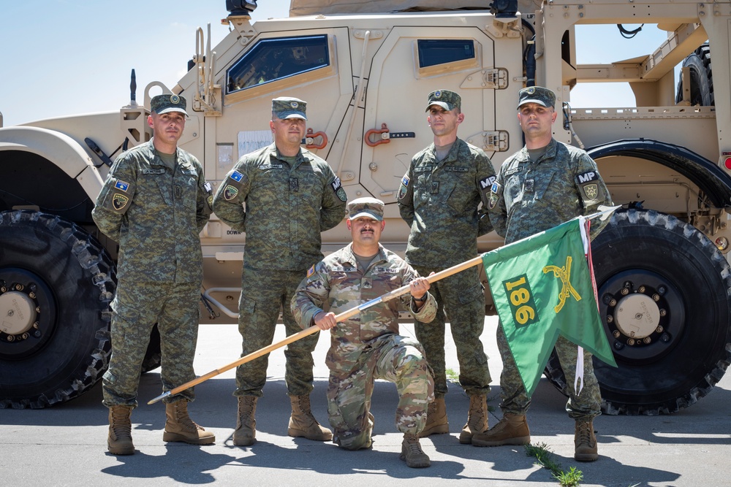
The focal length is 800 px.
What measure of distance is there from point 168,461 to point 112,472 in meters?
0.29

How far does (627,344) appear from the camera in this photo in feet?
15.9

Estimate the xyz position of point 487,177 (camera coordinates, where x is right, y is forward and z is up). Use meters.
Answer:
(0.68, 4.47, 0.37)

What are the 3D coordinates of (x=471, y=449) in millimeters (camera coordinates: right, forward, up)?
(551, 4176, -1075)

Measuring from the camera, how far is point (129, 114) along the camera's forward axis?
536cm

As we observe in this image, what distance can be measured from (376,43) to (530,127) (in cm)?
146

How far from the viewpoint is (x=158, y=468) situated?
12.6 ft

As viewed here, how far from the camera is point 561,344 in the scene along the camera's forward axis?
4.05 meters

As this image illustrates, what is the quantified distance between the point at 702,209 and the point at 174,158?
11.3 feet

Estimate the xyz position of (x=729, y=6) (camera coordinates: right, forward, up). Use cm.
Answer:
(231, 507, 150)

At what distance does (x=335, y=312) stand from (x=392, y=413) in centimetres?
126

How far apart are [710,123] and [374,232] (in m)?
2.58

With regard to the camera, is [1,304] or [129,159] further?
[1,304]

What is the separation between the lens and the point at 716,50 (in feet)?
16.7

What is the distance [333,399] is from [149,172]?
5.13 feet

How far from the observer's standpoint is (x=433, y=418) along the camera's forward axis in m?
4.44

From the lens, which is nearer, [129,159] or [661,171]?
[129,159]

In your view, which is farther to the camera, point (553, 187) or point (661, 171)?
point (661, 171)

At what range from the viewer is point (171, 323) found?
4.36 meters

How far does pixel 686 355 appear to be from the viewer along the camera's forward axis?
4.84 metres

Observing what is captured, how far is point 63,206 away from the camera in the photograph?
5.58m
